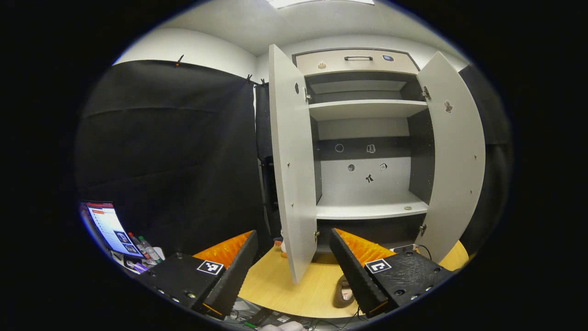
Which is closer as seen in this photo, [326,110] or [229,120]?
[326,110]

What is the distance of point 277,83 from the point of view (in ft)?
0.816

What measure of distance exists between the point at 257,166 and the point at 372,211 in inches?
34.31

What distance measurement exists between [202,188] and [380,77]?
1.099 metres

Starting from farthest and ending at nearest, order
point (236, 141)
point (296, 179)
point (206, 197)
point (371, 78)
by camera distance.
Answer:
point (236, 141), point (206, 197), point (371, 78), point (296, 179)

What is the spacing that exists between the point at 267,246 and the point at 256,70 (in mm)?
2062

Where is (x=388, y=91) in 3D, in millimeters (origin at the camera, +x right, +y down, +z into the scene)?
(498, -453, 561)

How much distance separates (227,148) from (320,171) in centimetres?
60.5

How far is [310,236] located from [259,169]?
80.0cm

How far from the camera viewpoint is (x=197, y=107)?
0.661m

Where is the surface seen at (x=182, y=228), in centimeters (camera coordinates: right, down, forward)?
(-63.6, 39.7, 57.8)

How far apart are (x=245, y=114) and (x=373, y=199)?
102.8cm

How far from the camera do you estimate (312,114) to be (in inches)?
22.48

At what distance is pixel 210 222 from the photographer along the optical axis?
744 mm

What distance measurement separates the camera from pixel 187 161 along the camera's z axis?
0.648 m

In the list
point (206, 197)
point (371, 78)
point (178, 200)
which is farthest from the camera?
point (206, 197)

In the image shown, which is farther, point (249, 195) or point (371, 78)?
point (249, 195)

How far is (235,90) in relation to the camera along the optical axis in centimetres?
87.5

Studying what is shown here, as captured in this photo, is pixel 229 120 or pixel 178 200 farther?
pixel 229 120

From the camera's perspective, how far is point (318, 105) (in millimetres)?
464

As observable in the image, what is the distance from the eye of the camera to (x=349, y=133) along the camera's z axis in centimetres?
69.8

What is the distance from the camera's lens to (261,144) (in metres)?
1.083

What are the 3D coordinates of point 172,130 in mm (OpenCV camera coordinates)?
(-642, -217, 552)
